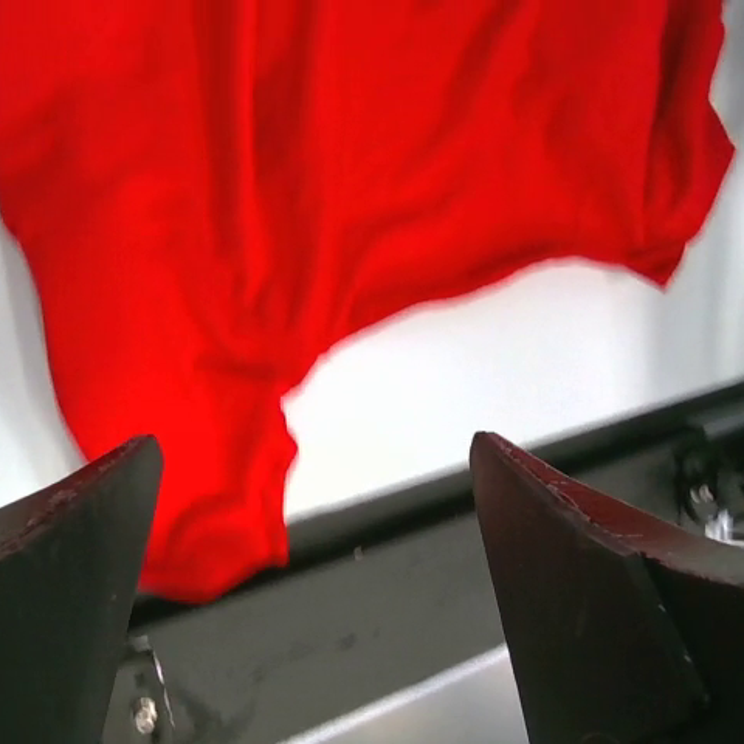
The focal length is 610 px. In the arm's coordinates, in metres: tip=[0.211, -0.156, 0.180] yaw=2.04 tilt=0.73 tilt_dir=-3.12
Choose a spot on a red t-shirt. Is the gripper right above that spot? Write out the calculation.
Red t-shirt: pixel (237, 182)
Spot straight below the gripper: (194, 338)
Error right in the image ≈ 0.025 m
Error up in the image ≈ 0.077 m
Image right, in the arm's axes = (cos(yaw), sin(yaw)) = (cos(2.04), sin(2.04)) = (-0.452, 0.892)
Image up, in the arm's axes = (-sin(yaw), cos(yaw)) = (-0.892, -0.452)
Move = error right × image right + error up × image up = 0.025 × (-0.452, 0.892) + 0.077 × (-0.892, -0.452) = (-0.080, -0.013) m
Target = tip + move = (0.211, -0.156) + (-0.080, -0.013) = (0.131, -0.169) m
Length of the move = √((-0.080)² + (-0.013)²) = 0.081 m
Lined up (within 0.02 m)? 0.081 ≥ 0.02, so no
